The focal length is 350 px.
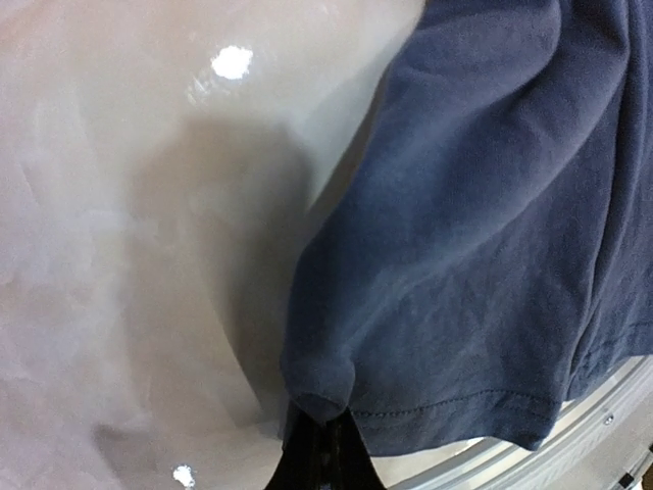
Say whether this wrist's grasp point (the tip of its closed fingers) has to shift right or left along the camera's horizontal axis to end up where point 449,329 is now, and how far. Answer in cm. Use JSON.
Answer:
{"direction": "right", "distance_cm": 3.8}

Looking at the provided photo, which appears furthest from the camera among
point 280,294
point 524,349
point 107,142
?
point 524,349

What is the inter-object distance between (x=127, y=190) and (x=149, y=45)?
33 mm

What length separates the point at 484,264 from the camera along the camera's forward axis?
0.318 feet

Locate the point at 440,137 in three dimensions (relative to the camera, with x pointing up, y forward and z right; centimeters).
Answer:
(2.5, 7.9, 2.8)

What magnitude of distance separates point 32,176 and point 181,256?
0.143 feet

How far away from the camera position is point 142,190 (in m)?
0.071

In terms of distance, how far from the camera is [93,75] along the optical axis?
2.35 inches

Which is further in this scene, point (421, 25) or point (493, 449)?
point (493, 449)

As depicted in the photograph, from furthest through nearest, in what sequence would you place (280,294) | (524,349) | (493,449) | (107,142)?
(493,449)
(524,349)
(280,294)
(107,142)

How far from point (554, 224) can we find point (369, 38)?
0.084 metres

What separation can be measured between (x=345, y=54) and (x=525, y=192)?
2.29 inches

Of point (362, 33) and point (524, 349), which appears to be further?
point (524, 349)

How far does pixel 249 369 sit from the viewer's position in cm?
9.0

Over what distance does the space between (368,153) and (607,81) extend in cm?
8.6

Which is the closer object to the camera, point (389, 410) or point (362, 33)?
point (362, 33)

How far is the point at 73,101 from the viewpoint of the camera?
60 millimetres

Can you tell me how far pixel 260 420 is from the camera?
9.7 centimetres

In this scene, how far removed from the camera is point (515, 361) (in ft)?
0.359

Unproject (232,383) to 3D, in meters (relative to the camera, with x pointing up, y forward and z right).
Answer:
(-0.041, 0.091, -0.026)

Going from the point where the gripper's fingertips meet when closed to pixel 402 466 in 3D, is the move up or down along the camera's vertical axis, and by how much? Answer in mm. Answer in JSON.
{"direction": "down", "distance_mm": 43}

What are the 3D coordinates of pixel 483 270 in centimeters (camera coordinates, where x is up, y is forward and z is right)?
(-0.9, 9.7, 4.8)

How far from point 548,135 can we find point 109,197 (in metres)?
0.111

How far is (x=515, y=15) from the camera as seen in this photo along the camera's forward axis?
6.9 centimetres

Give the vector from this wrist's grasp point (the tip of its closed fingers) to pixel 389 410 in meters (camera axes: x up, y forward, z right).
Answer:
(-0.003, 0.011, 0.021)

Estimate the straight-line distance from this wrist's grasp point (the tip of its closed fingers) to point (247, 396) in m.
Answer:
0.024

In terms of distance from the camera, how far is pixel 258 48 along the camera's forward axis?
0.224 ft
